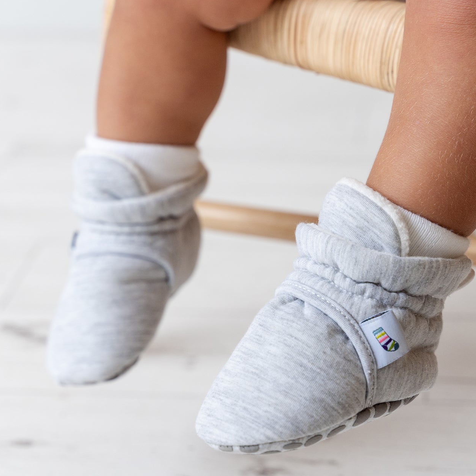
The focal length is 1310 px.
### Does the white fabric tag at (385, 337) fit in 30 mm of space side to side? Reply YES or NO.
YES

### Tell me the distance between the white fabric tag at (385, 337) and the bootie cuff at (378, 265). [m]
0.032 m

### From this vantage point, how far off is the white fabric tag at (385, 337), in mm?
562 mm

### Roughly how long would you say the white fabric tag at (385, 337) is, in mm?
21 mm

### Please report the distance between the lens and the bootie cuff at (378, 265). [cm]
55.9 cm

